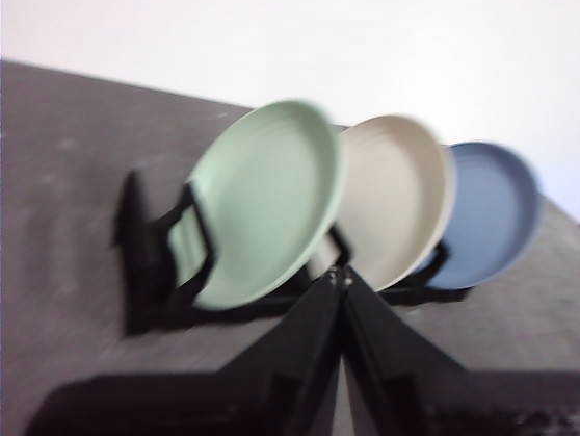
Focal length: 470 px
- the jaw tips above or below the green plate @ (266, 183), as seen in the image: Below
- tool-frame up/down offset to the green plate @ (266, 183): Down by 3 inches
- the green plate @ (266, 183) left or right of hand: Left
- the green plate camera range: 18 inches
